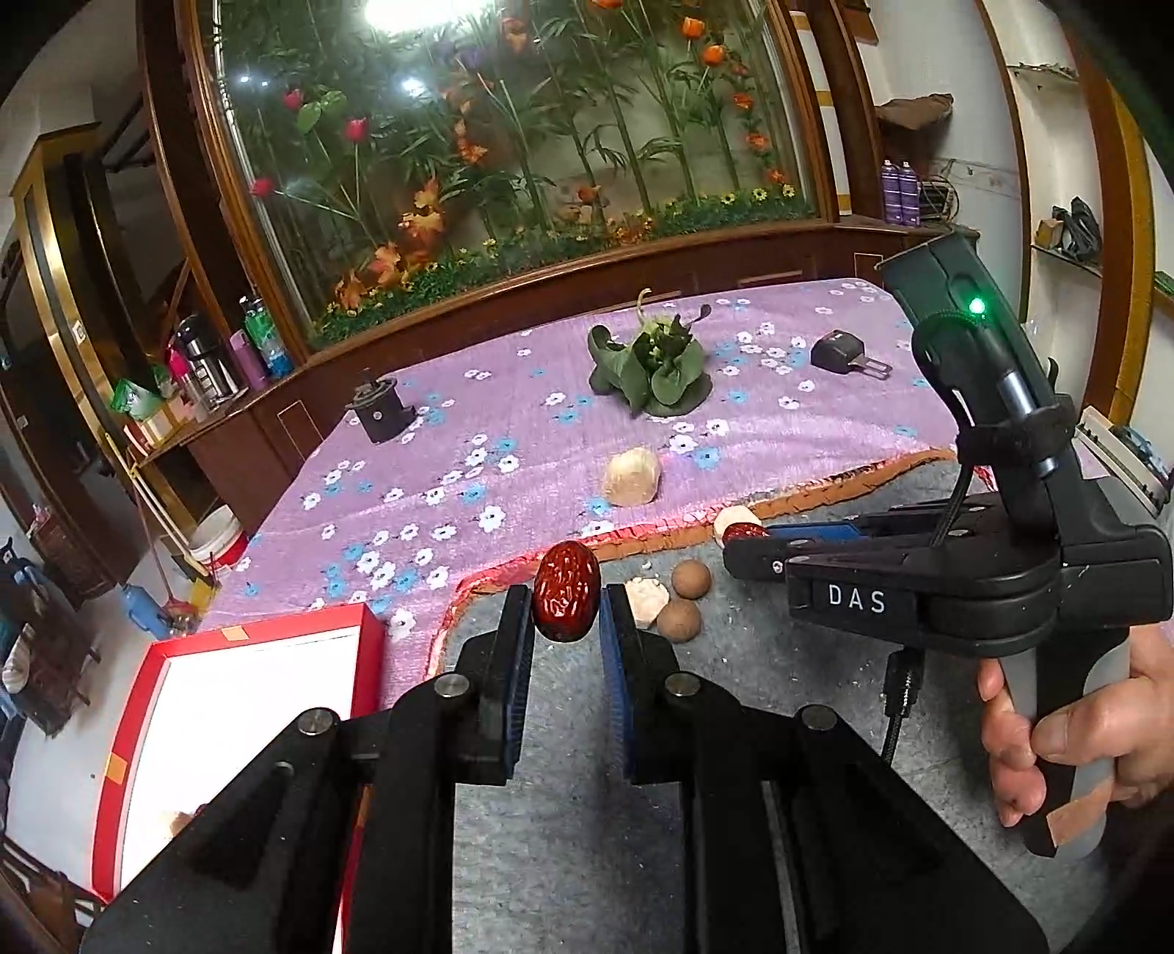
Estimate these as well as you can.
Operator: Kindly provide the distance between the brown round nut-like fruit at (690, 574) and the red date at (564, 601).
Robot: 13.1 centimetres
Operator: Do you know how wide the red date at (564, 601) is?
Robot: 1.8 centimetres
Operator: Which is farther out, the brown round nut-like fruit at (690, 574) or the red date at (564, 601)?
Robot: the brown round nut-like fruit
